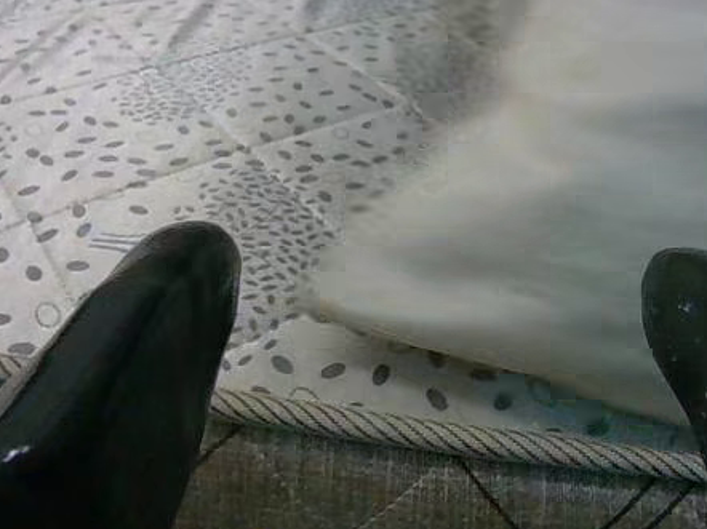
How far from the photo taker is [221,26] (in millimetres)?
416

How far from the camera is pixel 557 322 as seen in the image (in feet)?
0.594

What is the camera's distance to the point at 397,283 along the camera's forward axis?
0.676ft

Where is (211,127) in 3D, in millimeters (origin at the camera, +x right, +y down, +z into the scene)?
(-70, -69, 327)

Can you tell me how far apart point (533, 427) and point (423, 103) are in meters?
0.208

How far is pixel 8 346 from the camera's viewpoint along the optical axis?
0.226 meters

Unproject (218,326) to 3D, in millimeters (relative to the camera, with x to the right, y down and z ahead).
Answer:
(-19, 9, 97)

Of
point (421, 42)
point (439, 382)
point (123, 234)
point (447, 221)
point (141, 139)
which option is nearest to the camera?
point (447, 221)

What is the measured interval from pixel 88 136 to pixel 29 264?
87mm

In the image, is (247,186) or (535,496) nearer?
(535,496)

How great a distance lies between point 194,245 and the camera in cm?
9.1

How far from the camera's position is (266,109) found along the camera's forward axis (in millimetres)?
341

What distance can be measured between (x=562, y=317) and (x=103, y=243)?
178 millimetres

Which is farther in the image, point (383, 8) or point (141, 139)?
point (383, 8)

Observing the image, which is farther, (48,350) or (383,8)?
(383,8)

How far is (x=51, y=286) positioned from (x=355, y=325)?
0.115m

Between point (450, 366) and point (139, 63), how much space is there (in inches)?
10.32

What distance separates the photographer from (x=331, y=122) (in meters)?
0.337

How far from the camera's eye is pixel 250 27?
0.416m

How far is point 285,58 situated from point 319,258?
0.176 m

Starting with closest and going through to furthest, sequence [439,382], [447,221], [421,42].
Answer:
[447,221]
[439,382]
[421,42]

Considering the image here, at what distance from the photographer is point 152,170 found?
299 mm

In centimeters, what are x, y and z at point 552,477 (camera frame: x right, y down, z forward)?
(6.2, 6.6, 20.3)
